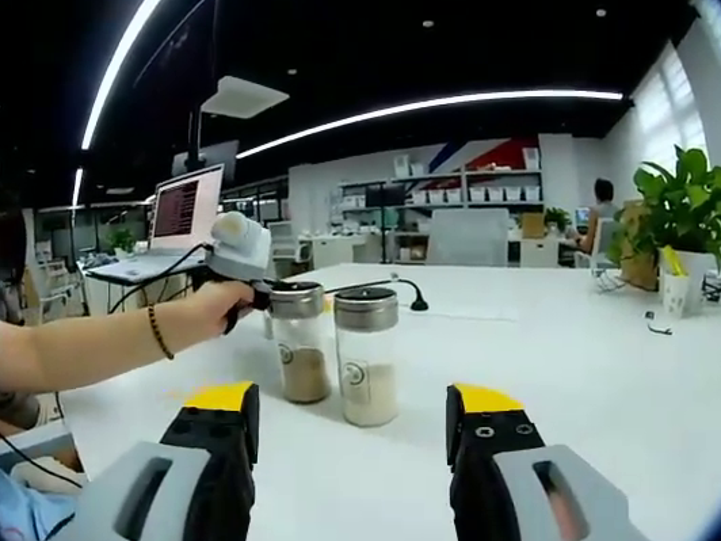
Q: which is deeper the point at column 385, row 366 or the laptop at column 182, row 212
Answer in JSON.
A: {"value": "laptop at column 182, row 212"}
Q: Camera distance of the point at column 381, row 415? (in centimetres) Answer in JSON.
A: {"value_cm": 23.5}
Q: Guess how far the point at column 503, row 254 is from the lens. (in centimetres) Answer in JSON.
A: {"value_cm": 132.6}
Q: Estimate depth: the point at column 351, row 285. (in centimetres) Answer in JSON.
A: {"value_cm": 86.0}
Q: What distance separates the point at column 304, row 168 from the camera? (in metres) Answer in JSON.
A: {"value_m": 5.807}
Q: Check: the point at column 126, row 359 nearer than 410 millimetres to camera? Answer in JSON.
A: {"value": true}
